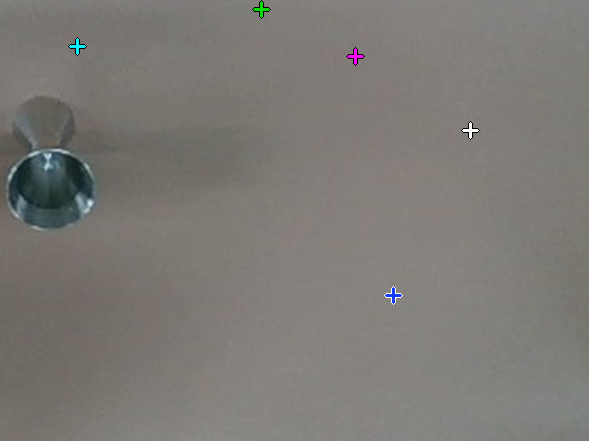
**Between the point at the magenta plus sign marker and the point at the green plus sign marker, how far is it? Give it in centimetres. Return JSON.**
{"result_cm": 7.8}

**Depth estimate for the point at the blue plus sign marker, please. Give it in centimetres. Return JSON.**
{"result_cm": 68.3}

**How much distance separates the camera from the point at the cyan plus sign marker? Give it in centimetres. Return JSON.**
{"result_cm": 51.7}

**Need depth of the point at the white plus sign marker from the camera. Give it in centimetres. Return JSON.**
{"result_cm": 64.0}

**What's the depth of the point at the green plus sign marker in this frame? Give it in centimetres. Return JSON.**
{"result_cm": 54.7}

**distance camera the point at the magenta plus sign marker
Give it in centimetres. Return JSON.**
{"result_cm": 58.4}

